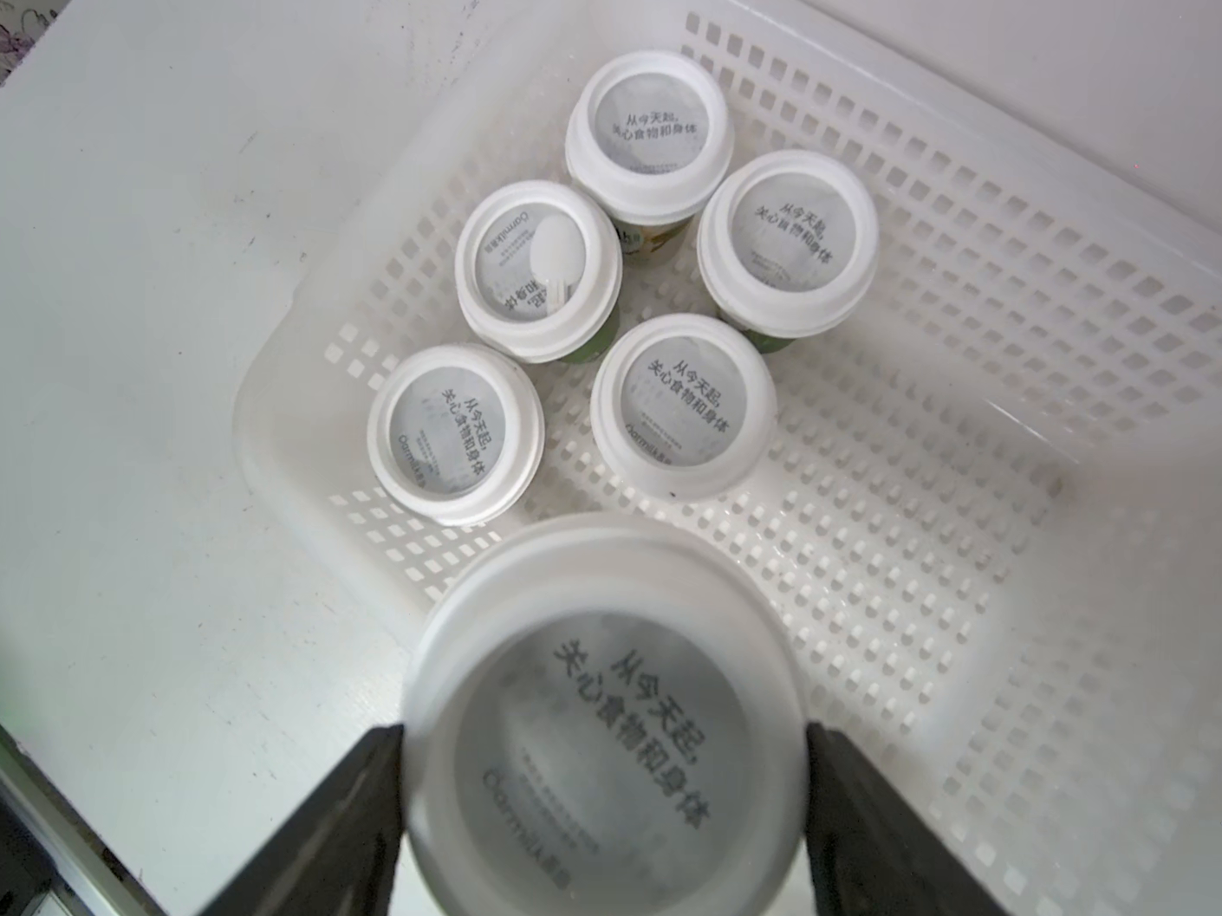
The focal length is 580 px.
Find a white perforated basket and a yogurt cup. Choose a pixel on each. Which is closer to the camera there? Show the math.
White perforated basket: pixel (1070, 520), depth ≈ 27.4 cm
Yogurt cup: pixel (649, 130), depth ≈ 24.7 cm
Comparison: 24.7 < 27.4
Answer: yogurt cup
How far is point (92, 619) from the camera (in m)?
0.326
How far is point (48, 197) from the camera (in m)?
0.383
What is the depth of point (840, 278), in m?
0.228
